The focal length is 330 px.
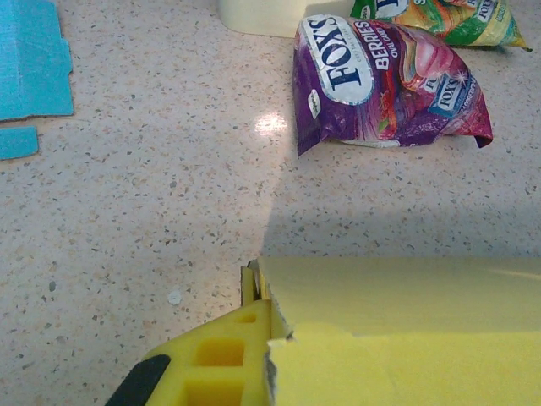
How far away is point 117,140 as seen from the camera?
0.221 meters

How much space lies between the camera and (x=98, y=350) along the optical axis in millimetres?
159

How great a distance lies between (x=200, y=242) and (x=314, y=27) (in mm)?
176

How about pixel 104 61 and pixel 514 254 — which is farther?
pixel 104 61

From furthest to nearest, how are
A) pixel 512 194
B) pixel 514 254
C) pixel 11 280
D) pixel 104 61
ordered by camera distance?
1. pixel 104 61
2. pixel 512 194
3. pixel 514 254
4. pixel 11 280

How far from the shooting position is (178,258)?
0.610ft

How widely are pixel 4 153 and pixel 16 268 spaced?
0.077 metres

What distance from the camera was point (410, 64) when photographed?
23.1cm

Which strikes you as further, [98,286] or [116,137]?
[116,137]

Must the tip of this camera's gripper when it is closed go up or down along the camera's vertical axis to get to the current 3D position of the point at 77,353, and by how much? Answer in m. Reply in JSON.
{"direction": "down", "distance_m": 0.039}

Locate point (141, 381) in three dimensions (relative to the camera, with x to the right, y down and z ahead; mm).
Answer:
(-22, 31, 56)

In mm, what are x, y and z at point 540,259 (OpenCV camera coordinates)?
(173, 36, 208)

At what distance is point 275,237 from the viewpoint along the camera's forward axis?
19.9 cm

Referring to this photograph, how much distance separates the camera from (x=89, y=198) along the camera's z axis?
7.80 inches

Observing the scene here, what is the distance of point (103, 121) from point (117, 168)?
0.140 ft

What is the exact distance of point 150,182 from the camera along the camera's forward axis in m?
0.208

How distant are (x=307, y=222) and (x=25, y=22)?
261 mm

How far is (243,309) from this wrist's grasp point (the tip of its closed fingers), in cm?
1.4

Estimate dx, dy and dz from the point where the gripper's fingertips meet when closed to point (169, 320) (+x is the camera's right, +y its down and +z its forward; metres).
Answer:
(-0.054, 0.027, 0.077)

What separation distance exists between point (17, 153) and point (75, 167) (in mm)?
36

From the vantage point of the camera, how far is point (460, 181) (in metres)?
0.236

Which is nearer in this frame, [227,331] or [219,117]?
[227,331]

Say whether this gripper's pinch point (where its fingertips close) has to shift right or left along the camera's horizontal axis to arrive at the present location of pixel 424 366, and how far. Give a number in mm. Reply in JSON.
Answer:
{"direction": "right", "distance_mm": 20}

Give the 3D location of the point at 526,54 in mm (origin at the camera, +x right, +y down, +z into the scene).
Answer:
(255, -148, 326)

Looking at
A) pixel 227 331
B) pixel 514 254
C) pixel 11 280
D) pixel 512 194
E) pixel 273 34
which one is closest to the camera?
pixel 227 331

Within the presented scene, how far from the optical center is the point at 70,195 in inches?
7.77

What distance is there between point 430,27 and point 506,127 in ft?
0.366
